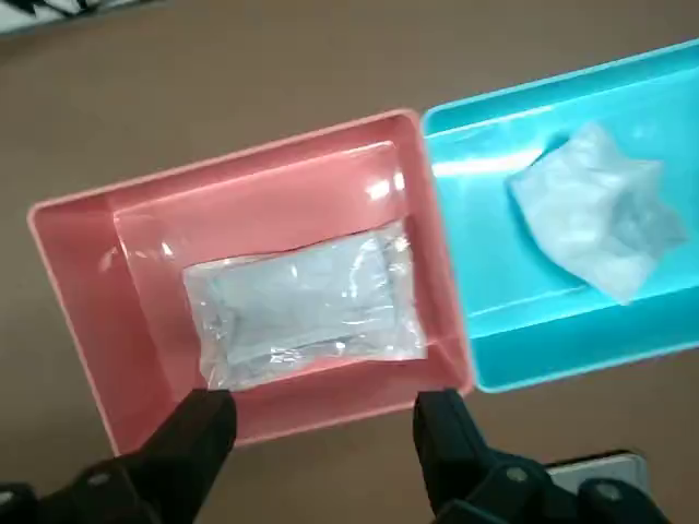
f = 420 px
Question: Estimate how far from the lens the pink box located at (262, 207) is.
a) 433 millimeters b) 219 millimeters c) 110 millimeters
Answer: a

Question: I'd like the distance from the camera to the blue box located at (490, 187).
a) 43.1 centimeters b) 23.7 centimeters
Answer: a

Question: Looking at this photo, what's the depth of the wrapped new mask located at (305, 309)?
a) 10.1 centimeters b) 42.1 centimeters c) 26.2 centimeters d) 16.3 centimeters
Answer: b

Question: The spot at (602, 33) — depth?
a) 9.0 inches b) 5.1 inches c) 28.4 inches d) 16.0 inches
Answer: d

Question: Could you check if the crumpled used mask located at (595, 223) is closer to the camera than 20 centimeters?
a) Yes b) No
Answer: b

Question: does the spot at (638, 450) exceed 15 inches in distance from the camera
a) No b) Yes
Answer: b

